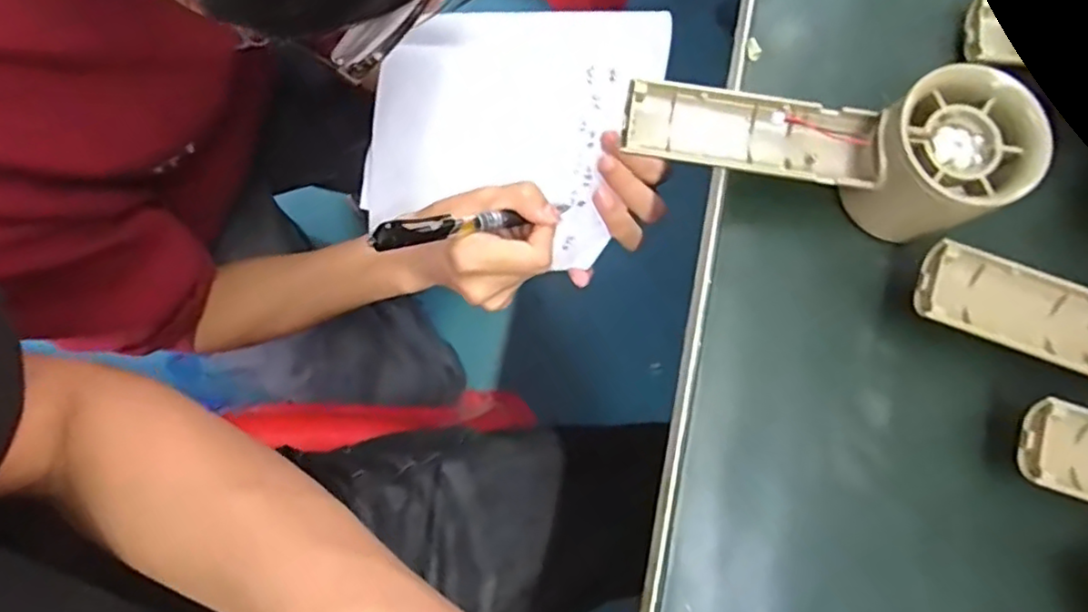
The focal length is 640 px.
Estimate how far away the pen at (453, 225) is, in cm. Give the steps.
Edge pixels: (368, 238), (519, 214)
Real size across the line of sight ≈ 9.4 cm
Apparent size = √((519 − 368)² + (238 − 214)²) = 153 px
Depth = focal length × real size / apparent size = 640 × 9.4 / 153 = 39.3 cm
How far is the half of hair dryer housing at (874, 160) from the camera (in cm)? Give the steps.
Edge pixels: (623, 149), (1050, 122)
Real size across the line of sight ≈ 17.5 cm
Apparent size = √((1050 − 623)² + (149 − 122)²) = 428 px
Depth = focal length × real size / apparent size = 640 × 17.5 / 428 = 26.2 cm
